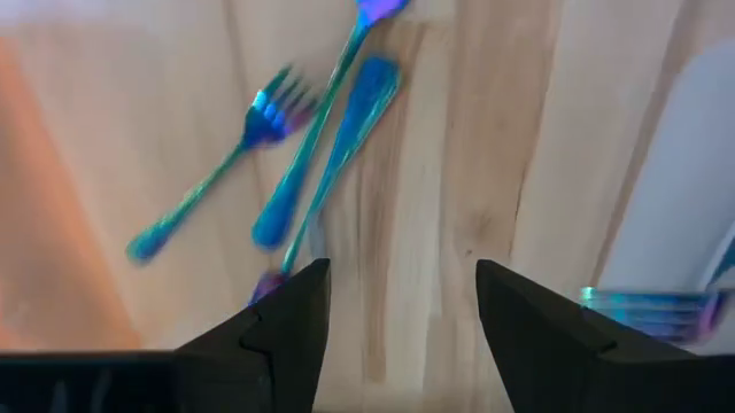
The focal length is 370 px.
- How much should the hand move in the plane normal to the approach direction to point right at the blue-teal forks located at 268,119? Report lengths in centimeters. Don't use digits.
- left six centimetres, then up three centimetres
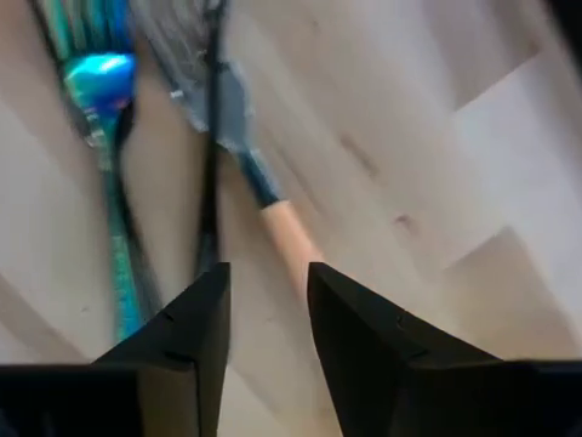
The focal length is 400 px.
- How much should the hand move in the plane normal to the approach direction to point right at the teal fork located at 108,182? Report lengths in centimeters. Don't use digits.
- left six centimetres, then up two centimetres
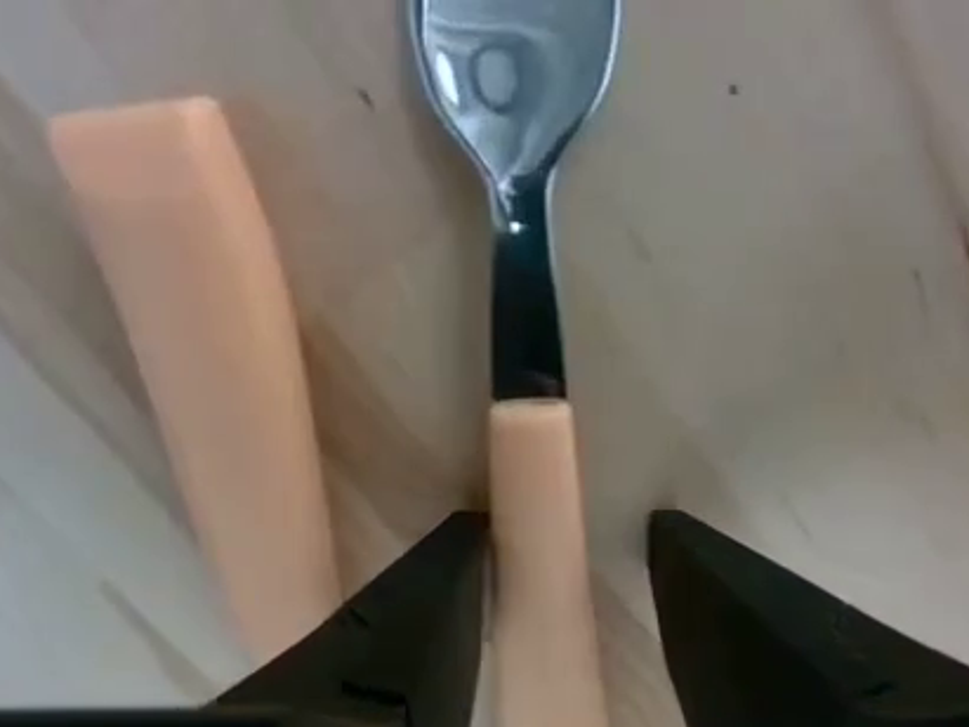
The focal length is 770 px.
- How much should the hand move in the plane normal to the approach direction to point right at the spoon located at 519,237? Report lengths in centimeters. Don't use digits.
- left one centimetre, then up four centimetres
